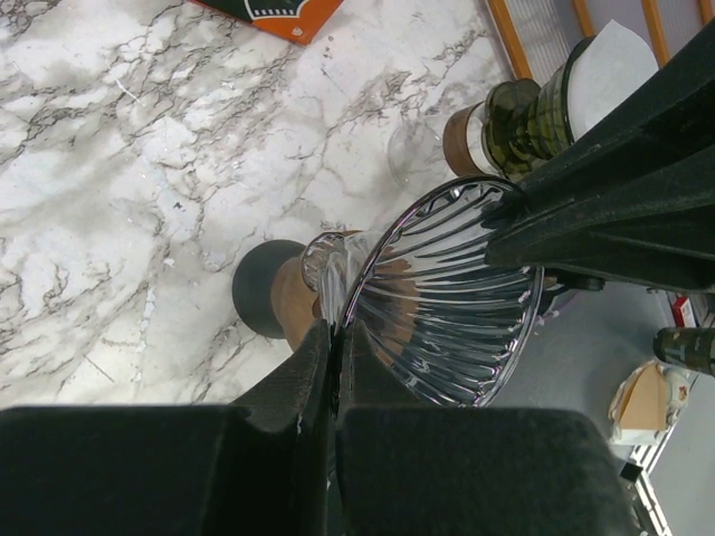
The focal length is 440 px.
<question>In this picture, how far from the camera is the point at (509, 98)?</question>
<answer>15 in</answer>
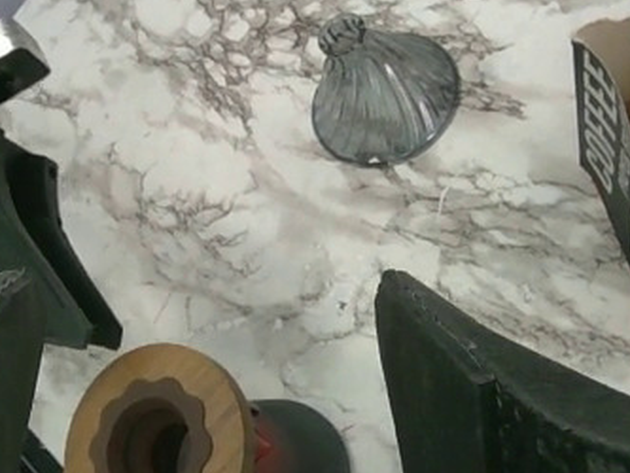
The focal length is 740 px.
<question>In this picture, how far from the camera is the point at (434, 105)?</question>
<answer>20 in</answer>
